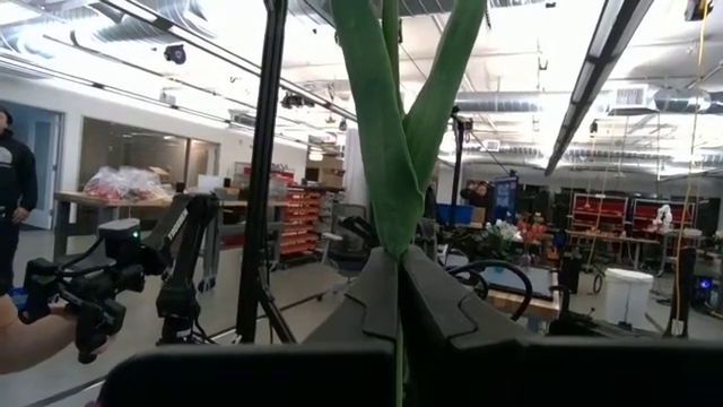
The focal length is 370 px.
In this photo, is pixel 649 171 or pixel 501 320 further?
pixel 649 171

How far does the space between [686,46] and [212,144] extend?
5.336m

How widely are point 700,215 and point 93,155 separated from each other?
24.674ft

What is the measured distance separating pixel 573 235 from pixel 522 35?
2793 millimetres

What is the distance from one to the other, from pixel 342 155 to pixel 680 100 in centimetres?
395.3

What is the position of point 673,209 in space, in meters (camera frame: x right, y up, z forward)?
(4.000, -0.117, 4.572)

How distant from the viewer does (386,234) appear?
97 millimetres

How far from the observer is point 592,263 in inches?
185.33

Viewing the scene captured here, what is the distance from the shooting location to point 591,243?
4.733 meters

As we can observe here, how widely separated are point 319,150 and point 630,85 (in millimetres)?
3819

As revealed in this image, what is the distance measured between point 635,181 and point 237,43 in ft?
16.606

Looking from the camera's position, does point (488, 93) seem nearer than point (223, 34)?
No

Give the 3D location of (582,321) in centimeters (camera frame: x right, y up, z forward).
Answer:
(145.5, -78.8, 235.1)

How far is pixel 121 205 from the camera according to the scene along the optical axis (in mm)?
2791

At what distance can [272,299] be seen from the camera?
789 mm

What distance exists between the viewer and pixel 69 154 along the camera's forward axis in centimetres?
438.9

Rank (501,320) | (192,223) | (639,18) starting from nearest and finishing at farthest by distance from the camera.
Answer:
1. (501,320)
2. (192,223)
3. (639,18)

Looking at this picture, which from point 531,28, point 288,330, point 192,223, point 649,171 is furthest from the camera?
point 649,171

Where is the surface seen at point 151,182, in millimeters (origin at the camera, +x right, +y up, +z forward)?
(-1770, 153, 3095)

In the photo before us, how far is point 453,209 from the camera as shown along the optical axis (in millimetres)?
3391

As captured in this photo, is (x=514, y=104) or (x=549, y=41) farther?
(x=514, y=104)

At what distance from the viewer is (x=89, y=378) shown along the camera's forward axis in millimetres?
2208

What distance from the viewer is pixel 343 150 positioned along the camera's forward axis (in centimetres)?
536.4
